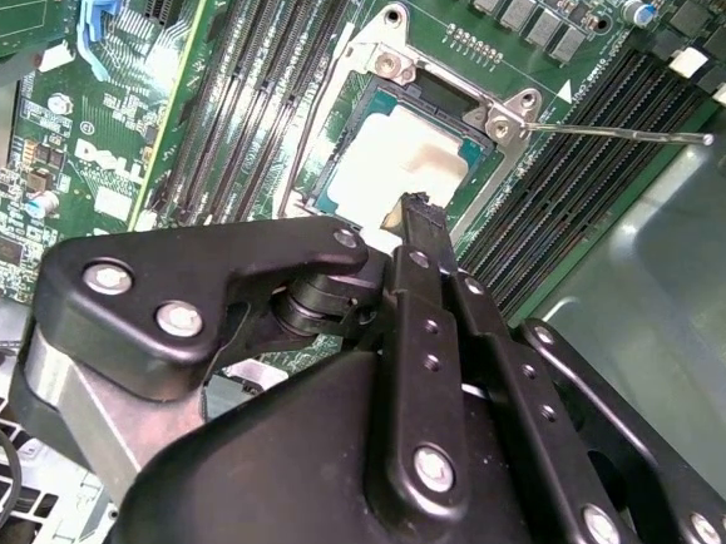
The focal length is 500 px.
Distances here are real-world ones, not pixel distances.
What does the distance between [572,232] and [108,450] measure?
183 mm

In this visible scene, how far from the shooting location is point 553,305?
0.220 m

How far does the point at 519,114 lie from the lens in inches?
6.93

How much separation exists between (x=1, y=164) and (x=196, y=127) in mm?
81

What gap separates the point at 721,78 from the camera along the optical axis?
0.150m

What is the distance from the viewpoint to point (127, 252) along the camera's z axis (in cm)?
7.9

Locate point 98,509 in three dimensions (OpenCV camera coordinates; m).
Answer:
(-0.127, 0.114, 0.243)

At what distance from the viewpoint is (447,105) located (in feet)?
0.574

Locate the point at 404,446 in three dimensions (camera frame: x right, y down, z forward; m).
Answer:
(0.005, 0.023, 0.066)

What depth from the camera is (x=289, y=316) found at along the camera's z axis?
11.3 centimetres

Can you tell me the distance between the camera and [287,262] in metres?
0.099

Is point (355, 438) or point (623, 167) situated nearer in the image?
point (355, 438)

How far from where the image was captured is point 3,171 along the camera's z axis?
0.197 meters

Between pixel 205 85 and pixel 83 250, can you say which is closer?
pixel 83 250

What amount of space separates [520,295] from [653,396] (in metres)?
0.074

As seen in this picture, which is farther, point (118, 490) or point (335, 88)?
point (335, 88)

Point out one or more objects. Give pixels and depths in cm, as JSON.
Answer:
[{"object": "thin silvery lever rod", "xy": [617, 130], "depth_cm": 13.2}]

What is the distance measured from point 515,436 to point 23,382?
8.1 centimetres
